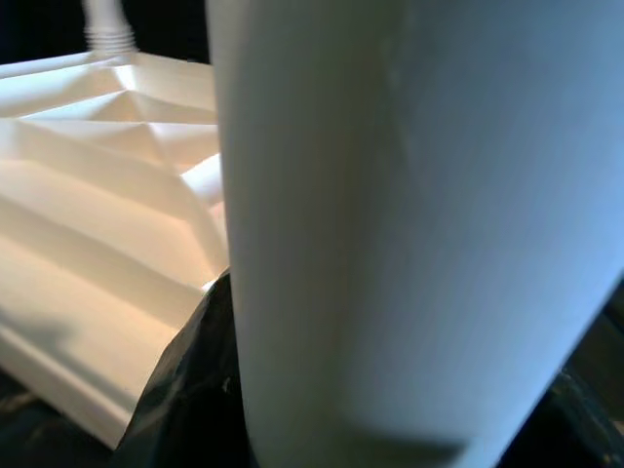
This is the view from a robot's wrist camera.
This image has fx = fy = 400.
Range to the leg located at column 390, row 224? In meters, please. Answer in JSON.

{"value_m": 0.045}

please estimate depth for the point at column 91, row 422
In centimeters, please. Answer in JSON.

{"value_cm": 13.5}

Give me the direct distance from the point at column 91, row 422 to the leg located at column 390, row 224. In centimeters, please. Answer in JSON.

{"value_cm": 14.1}

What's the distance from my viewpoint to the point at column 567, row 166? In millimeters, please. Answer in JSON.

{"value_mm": 42}

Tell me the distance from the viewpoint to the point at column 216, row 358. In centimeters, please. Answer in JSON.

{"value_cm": 6.1}

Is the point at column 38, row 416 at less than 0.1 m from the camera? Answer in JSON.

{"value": false}

